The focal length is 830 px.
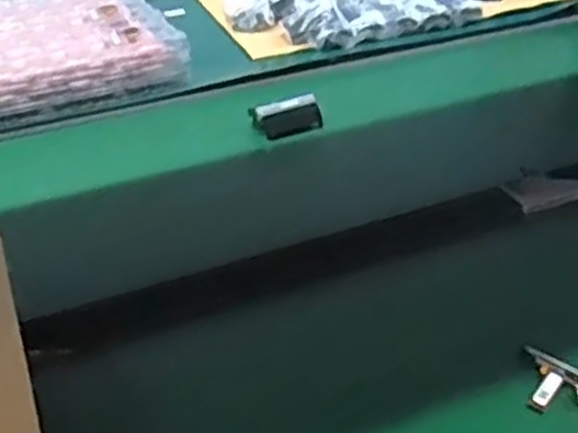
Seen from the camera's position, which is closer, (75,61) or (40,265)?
(40,265)

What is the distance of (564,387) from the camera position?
0.598 meters

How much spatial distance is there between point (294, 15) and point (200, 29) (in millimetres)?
132

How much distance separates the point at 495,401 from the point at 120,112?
0.560 m

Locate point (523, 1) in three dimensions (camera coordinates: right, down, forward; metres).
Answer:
(0.326, -0.300, 1.147)

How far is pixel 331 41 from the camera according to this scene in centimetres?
105.7

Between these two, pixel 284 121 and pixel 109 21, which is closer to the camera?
pixel 284 121

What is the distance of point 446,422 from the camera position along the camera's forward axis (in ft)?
1.893

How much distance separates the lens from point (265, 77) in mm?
1034

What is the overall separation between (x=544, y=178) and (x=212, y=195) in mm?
327

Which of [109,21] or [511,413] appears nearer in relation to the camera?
[511,413]

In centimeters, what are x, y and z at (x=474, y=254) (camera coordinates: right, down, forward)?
(17.1, 3.5, 77.5)

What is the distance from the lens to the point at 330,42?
1056 millimetres

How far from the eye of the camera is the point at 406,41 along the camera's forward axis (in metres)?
1.082

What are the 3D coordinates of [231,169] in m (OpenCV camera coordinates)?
(-0.059, -0.049, 0.855)

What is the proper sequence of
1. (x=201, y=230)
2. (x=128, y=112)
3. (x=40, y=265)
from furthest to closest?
(x=128, y=112), (x=201, y=230), (x=40, y=265)

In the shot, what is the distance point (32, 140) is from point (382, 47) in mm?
458

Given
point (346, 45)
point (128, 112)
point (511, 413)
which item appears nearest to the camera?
point (511, 413)

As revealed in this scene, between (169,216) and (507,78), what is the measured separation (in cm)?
53.7

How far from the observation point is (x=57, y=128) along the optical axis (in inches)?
36.06

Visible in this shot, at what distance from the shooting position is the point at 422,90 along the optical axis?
1.094m

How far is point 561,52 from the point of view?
1122 mm

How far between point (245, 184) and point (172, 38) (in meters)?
0.216
